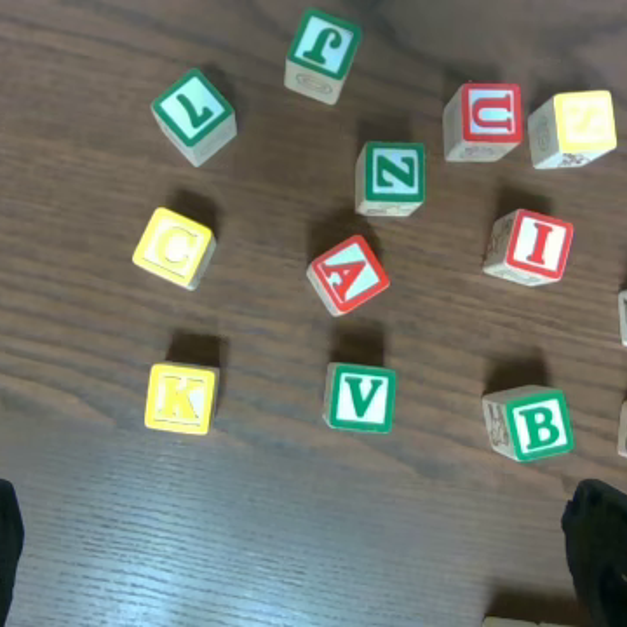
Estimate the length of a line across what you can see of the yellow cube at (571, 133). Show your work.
Actual span ≈ 3.8 cm
Edges: (568, 92), (575, 166)
Span in pixels = √((575 - 568)² + (166 - 92)²) = 74 px
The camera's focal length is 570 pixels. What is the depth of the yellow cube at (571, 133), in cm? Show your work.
Depth = focal length × actual span / span in pixels = 570 × 3.8 / 74 = 29.3 cm
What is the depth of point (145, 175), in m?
0.300
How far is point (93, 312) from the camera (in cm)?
29.5
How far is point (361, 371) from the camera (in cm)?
26.9
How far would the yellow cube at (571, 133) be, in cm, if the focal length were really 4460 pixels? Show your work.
Depth = focal length × actual span / span in pixels = 4460 × 3.8 / 74 = 229.0 cm
